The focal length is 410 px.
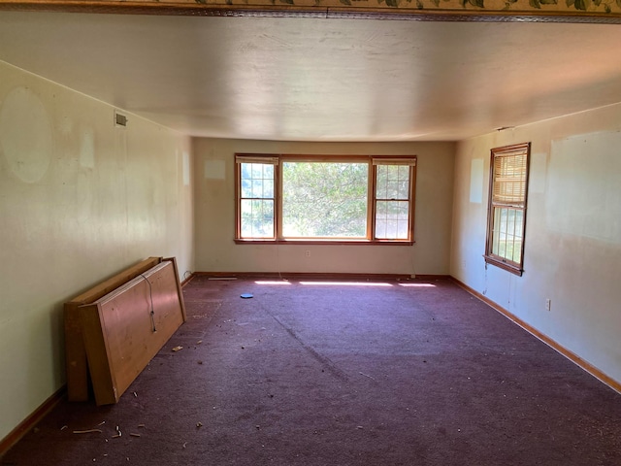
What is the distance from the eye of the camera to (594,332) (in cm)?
354

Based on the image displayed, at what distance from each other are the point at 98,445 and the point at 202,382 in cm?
92

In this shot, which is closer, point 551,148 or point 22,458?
point 22,458

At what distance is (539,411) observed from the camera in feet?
9.70

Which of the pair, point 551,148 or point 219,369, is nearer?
point 219,369

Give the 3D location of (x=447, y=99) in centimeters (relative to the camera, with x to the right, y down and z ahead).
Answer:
(108, -105, 326)

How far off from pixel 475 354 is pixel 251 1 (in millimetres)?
3682

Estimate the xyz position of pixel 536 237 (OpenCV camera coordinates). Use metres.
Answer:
(2.44, 0.05, 4.45)

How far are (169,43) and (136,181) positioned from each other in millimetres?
2690

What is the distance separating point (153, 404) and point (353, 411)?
1.44m

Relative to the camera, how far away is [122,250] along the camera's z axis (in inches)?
159

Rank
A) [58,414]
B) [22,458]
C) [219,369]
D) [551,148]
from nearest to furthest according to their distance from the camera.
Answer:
[22,458] < [58,414] < [219,369] < [551,148]

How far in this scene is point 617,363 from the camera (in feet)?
10.7

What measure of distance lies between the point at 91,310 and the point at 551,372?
12.3 ft

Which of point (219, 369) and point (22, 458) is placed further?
point (219, 369)

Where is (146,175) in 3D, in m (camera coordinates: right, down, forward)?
(-1.86, -0.65, 4.66)

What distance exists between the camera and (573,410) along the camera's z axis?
2979mm

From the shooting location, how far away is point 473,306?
552 centimetres

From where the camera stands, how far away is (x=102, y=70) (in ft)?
8.32

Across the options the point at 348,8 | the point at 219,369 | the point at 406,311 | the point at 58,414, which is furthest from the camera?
the point at 406,311

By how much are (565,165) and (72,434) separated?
4623mm

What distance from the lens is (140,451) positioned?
2.45 meters

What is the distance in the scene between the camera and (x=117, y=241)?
12.9ft
